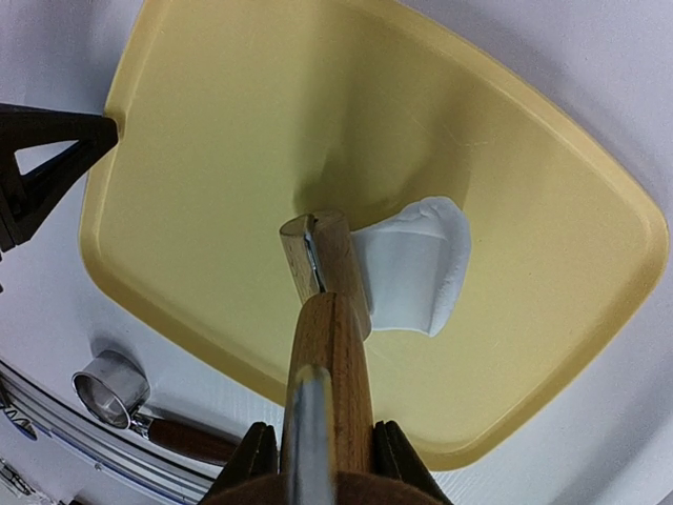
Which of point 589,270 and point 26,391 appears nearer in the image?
point 589,270

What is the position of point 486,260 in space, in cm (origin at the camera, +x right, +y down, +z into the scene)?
(7.8, 0.4, 16.9)

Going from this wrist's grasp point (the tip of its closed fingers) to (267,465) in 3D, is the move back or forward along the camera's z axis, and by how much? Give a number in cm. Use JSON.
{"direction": "back", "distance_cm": 2.3}

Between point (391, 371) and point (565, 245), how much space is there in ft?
0.394

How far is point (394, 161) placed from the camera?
16.0cm

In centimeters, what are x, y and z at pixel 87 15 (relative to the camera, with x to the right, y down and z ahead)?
(-14.8, -14.6, 15.5)

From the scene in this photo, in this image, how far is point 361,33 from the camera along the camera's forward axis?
0.140 m

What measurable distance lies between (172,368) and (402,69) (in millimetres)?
243

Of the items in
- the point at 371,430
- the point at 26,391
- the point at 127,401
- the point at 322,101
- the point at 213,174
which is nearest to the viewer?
the point at 371,430

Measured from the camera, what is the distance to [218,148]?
17.2 cm

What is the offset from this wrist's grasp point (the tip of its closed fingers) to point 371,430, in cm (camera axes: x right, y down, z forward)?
(0.9, -0.5, -0.8)

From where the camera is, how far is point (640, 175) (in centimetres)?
13.5

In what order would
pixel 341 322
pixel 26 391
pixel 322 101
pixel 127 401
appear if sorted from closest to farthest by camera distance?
pixel 341 322, pixel 322 101, pixel 127 401, pixel 26 391

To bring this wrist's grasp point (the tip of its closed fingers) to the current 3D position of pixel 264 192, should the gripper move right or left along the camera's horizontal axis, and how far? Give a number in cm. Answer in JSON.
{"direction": "left", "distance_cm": 3.4}

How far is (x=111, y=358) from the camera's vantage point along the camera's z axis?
9.73 inches

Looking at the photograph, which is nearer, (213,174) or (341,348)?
(341,348)

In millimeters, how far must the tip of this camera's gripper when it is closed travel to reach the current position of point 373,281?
80

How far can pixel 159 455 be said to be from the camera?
0.302m

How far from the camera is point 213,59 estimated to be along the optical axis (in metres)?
0.155

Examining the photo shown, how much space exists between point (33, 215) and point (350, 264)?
0.163 metres

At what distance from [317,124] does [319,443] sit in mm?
134

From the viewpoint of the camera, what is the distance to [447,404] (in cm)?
20.7

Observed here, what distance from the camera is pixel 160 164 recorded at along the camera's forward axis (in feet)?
0.596

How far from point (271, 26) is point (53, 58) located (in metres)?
0.161

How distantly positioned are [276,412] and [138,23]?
25.7 centimetres

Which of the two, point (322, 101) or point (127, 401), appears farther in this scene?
point (127, 401)

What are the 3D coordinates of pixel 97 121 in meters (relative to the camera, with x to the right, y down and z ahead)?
(-0.122, -0.069, 0.157)
